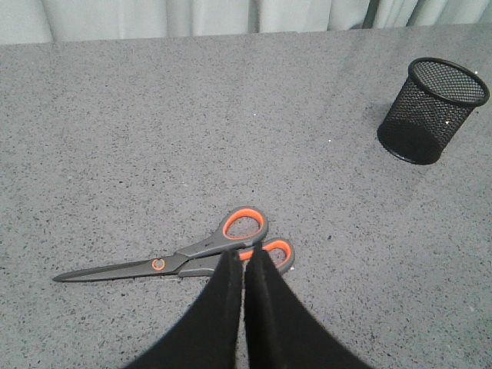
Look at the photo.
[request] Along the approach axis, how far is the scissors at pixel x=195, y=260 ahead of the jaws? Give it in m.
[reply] 0.179
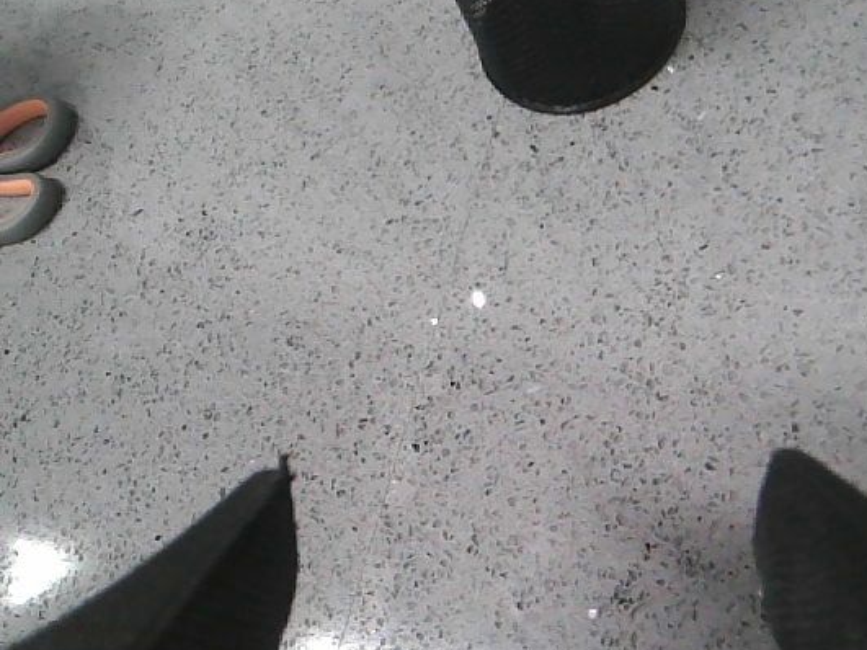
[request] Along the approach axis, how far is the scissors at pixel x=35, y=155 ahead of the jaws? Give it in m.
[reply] 0.273
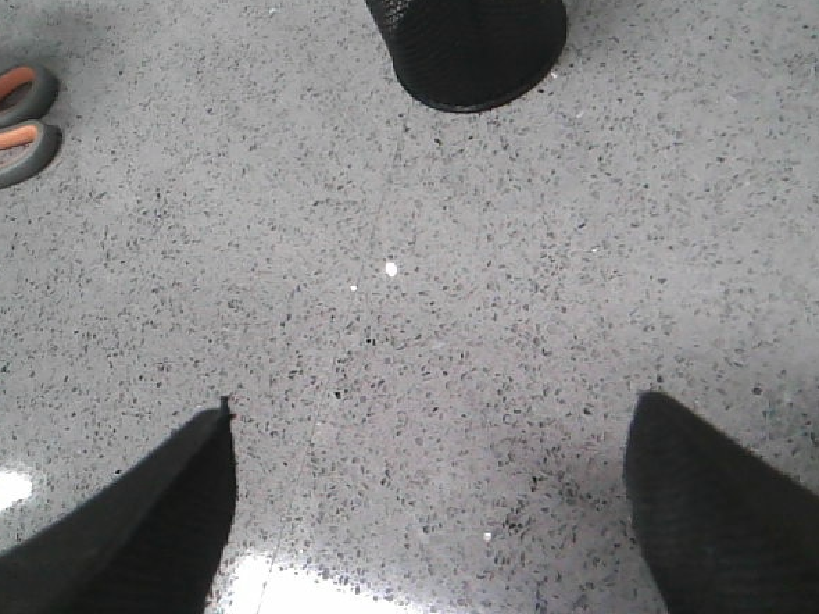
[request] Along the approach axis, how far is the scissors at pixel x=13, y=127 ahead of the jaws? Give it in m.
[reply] 0.281
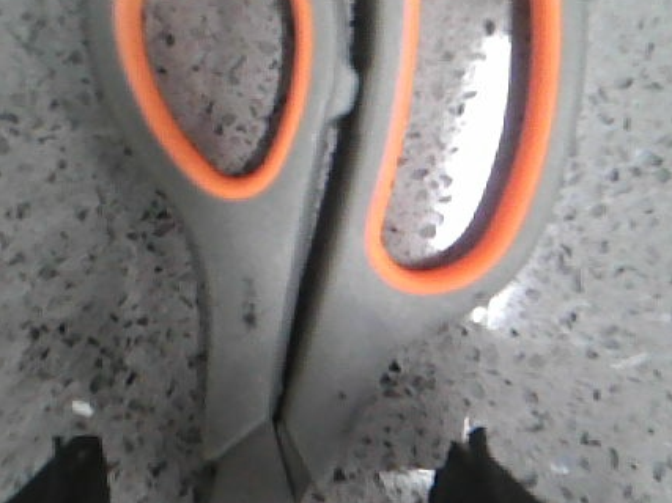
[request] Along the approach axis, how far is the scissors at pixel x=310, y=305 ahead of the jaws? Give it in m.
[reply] 0.022
